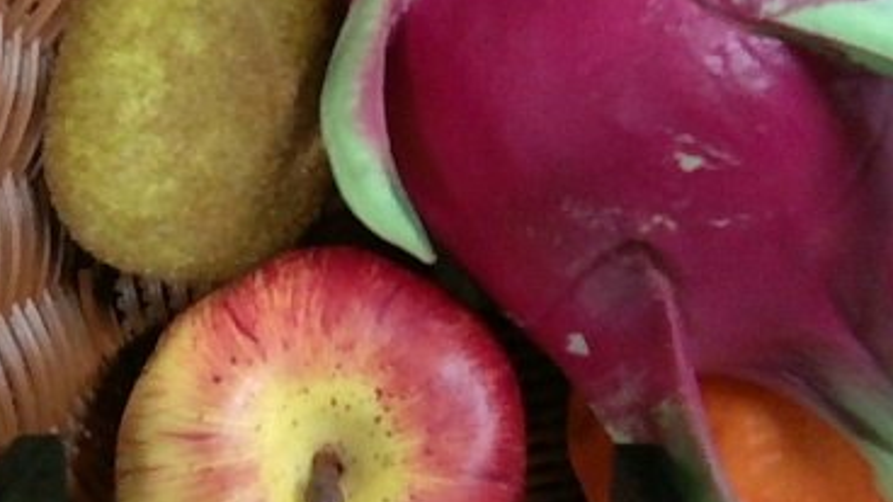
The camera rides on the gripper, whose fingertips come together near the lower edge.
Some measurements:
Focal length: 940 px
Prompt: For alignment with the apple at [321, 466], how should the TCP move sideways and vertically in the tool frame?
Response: The offset is 0.1in to the left and 0.5in up.

